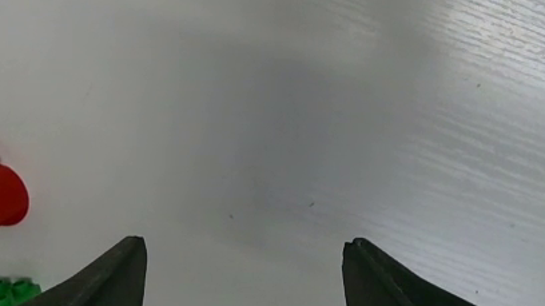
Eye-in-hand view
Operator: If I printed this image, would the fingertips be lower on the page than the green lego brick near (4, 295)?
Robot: No
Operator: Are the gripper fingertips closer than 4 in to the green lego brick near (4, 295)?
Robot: No
